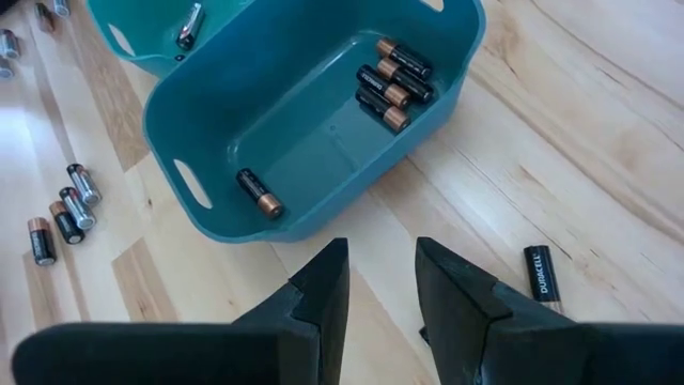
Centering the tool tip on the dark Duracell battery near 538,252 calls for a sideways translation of 10 cm right.
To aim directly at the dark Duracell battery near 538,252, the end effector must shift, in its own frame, down.
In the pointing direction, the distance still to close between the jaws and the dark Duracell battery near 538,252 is 8 cm.
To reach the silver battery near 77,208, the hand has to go left.
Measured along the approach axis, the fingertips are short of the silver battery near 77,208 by 20 cm.
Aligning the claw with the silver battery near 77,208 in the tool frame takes 26 cm left and 7 cm down.
